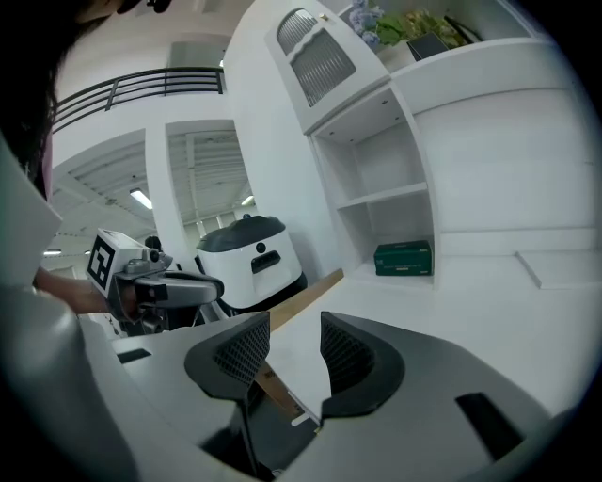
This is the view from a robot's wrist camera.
Q: Would you say point column 272, row 215 or point column 361, row 208 is farther from the camera? Answer in a sentence.
A: Point column 272, row 215 lies farther out.
Q: Between point column 261, row 208 and point column 309, row 152, which is nearer the lens? Answer in a sentence.
A: Point column 309, row 152 is closer.
Q: Between point column 259, row 264 and point column 261, row 208, what's the distance? A rough figure will do. Tell me briefly.
A: Estimated: 85 centimeters.
Q: Say whether point column 259, row 264 is located less than 30 centimeters from the camera that shot this. Write 1 for yes and 0 for no.
A: 0
